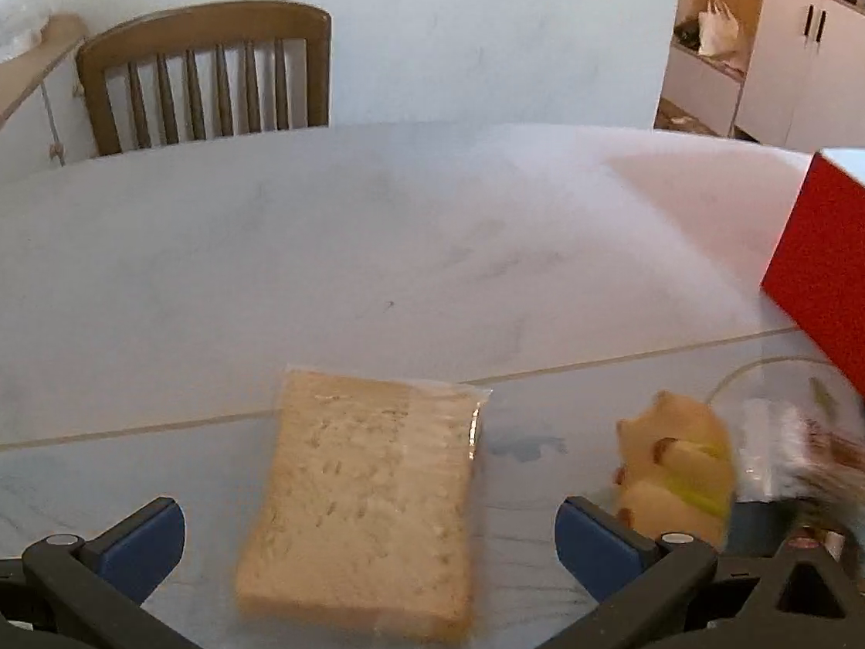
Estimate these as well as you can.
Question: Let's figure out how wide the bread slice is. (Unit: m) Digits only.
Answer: 0.070

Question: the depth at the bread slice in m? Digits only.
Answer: 0.186

